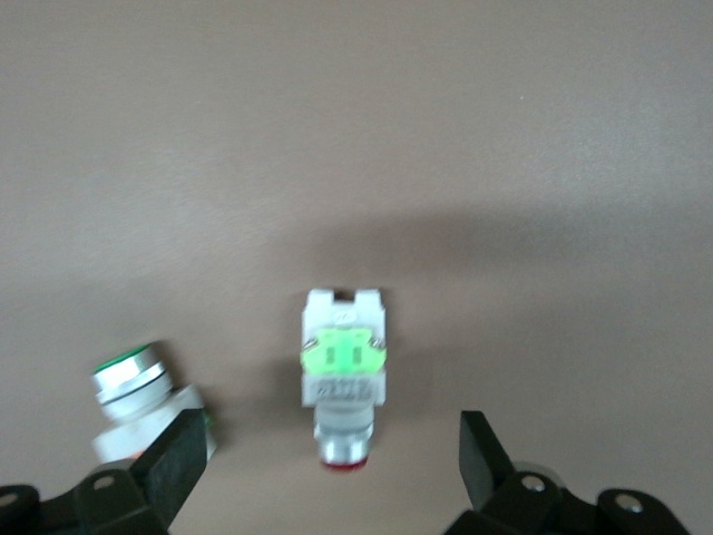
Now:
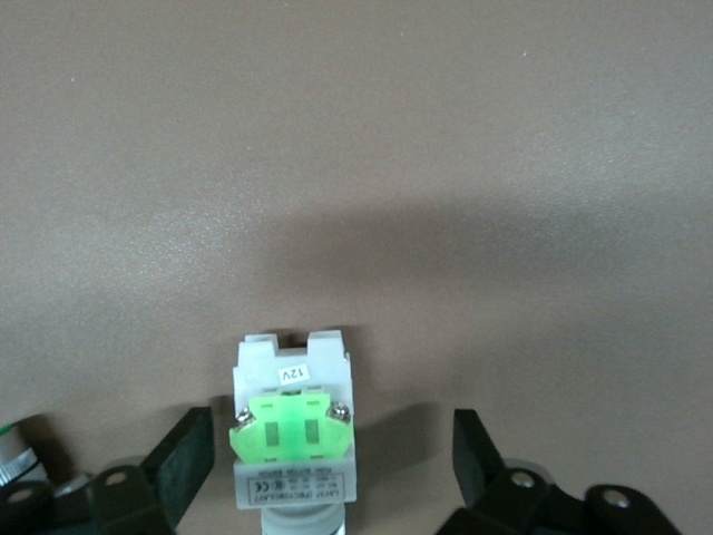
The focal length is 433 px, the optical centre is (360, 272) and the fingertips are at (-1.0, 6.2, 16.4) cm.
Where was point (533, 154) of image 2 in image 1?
[523, 170]
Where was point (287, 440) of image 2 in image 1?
[340, 360]
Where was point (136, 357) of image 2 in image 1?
[231, 302]
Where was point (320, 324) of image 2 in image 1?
[364, 285]
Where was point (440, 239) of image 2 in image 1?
[453, 229]
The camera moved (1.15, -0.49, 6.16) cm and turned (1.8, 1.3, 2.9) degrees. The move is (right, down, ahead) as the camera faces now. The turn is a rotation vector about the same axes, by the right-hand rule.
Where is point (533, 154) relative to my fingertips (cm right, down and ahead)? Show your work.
Match in image 1: (523, 170)
Lens distortion: small
Corrected for the turn = (523, 170) rotated by (-1.8, -1.3, -2.9) degrees = (506, 177)
Disparity in x = 506 − 533 = -27 px
Pixels from centre = 506 − 360 = 146 px
Depth = (focal length × move right − pixels from centre × move ahead) ÷ disparity = (433 × 1.15 − 146 × 6.16) ÷ (-27) = (497.95 − 899.36) ÷ (-27) = -401.41 ÷ (-27) = 14.9 cm
Right of the camera = (x − centre x) × depth ÷ focal length = (533 − 360) × 14.9 ÷ 433 = 6.0 cm
Down from the camera = (y − centre y) × depth ÷ focal length = (154 − 272) × 14.9 ÷ 433 = -4.1 cm
Offset = (right, down, depth) − fingertips = (6.0, -4.1, 14.9) − (-1.0, 6.2, 16.4) = (7.0, -10.3, -1.5) cm
Between the fingers? no
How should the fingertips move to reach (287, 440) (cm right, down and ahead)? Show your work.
Match in image 1: (340, 360)
Lens distortion: small
Corrected for the turn = (340, 360) rotated by (-1.8, -1.3, -2.9) degrees = (335, 376)
Disparity in y = 376 − 440 = -64 px
Pixels from centre = 376 − 272 = 104 px
Depth = (focal length × move down − pixels from centre × move ahead) ÷ disparity = (433 × (-0.49) − 104 × 6.16) ÷ (-64) = (-212.17 − 640.64) ÷ (-64) = -852.81 ÷ (-64) = 13.3 cm
Right of the camera = (x − centre x) × depth ÷ focal length = (287 − 360) × 13.3 ÷ 433 = -2.2 cm
Down from the camera = (y − centre y) × depth ÷ focal length = (440 − 272) × 13.3 ÷ 433 = 5.2 cm
Offset = (right, down, depth) − fingertips = (-2.2, 5.2, 13.3) − (-1.0, 6.2, 16.4) = (-1.2, -1.0, -3.1) cm
Between the fingers? maybe
